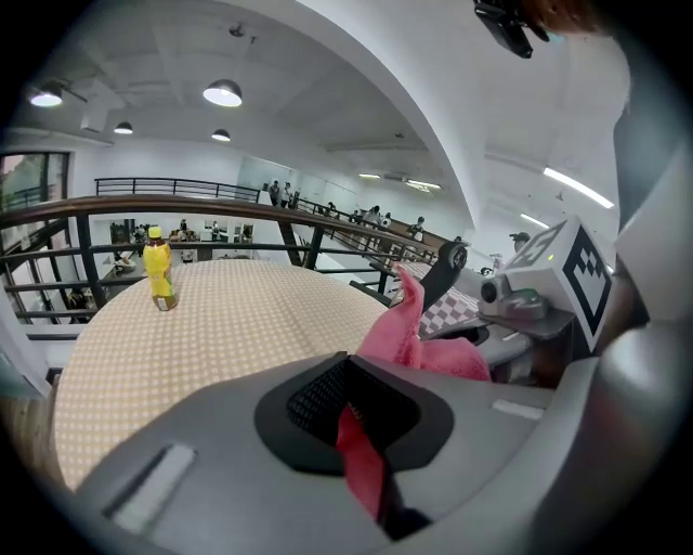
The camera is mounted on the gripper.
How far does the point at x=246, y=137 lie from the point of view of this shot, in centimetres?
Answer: 433.9 cm
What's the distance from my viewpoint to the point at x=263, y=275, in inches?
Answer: 25.4 in
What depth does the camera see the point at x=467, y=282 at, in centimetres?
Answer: 161.7 cm
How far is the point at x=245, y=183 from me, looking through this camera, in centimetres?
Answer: 570.7 cm
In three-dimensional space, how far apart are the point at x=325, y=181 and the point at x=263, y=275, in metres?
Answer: 7.886 m
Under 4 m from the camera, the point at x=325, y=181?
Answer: no
